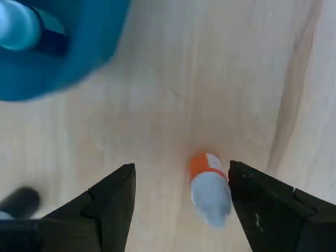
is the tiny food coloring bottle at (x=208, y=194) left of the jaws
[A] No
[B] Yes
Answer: [A] No
